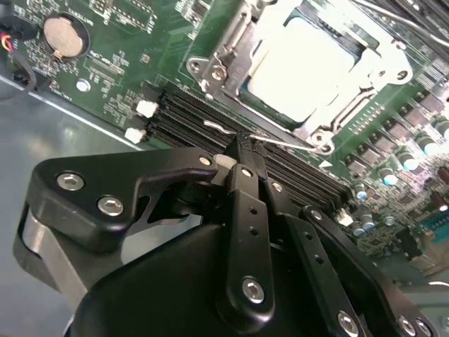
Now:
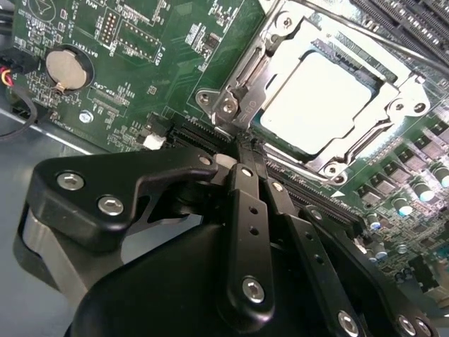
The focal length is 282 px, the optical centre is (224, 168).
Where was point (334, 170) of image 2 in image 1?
[320, 139]
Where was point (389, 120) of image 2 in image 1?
[373, 88]
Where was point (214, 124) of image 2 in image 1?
[204, 91]
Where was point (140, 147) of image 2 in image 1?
[134, 115]
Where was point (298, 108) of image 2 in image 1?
[283, 75]
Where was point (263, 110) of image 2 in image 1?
[250, 76]
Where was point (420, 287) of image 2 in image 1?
[405, 258]
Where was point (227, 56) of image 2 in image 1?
[215, 23]
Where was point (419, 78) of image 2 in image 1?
[401, 45]
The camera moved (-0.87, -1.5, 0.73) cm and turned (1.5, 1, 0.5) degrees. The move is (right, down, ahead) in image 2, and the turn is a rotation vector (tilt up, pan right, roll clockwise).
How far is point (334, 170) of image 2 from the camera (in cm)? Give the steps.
In image 1: (320, 139)
Lens distortion: small
With the camera's turn undone = (320, 139) rotated by (-1.5, -1, -0.5) degrees = (314, 146)
Disparity in y = 146 - 170 = -24 px
Pixels from centre = 146 - 168 = -22 px
Depth = (focal length × move down - pixels from centre × move ahead) / disparity = (282 × (-1.5) - (-22) × 0.73) / (-24) = (-423 - (-16.06)) / (-24) = -406.94 / (-24) = 17.0 cm
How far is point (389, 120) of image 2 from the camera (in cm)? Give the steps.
In image 1: (373, 88)
Lens distortion: small
With the camera's turn undone = (373, 88) rotated by (-1.5, -1, -0.5) degrees = (365, 95)
Disparity in y = 95 - 120 = -25 px
Pixels from centre = 95 - 168 = -73 px
Depth = (focal length × move down - pixels from centre × move ahead) / disparity = (282 × (-1.5) - (-73) × 0.73) / (-25) = (-423 - (-53.29)) / (-25) = -369.71 / (-25) = 14.8 cm
